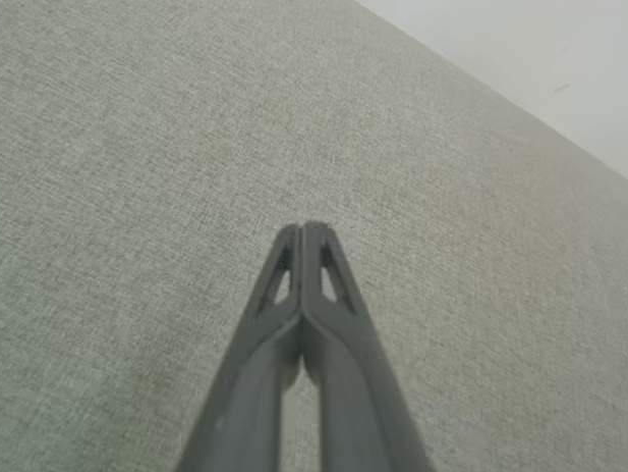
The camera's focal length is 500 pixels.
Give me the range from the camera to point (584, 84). 23.9 inches
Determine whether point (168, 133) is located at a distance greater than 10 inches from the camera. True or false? False
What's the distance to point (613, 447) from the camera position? 8.6 inches
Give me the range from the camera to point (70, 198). 6.5 inches
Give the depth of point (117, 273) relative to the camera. 6.2 inches
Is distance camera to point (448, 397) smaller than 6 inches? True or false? False
